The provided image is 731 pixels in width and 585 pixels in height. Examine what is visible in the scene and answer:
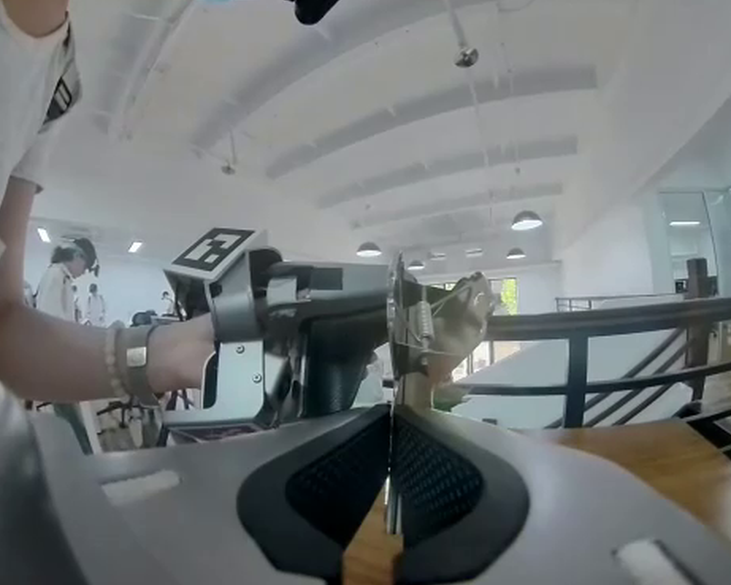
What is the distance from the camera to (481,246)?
5.709 metres

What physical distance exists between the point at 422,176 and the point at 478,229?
2.380 metres

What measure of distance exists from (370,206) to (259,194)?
2.389 m

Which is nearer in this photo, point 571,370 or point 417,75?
point 571,370

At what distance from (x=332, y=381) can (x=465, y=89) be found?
140.37 inches

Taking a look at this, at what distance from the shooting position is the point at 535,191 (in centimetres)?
391.9

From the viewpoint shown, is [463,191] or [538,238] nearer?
[463,191]

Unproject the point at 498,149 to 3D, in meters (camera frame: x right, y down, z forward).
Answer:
(2.113, -2.350, 3.196)

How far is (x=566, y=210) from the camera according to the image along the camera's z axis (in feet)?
12.388

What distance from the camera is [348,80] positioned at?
233.6 centimetres

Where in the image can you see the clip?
[424,314]

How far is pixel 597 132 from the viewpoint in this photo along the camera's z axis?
2006 mm

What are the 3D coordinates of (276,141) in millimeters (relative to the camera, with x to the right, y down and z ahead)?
(-1461, -2379, 3404)

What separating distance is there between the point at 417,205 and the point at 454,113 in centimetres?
246.2

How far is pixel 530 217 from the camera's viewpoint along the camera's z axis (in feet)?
9.910

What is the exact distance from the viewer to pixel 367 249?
4.831m

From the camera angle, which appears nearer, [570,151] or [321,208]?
[570,151]

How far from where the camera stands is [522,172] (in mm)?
3516
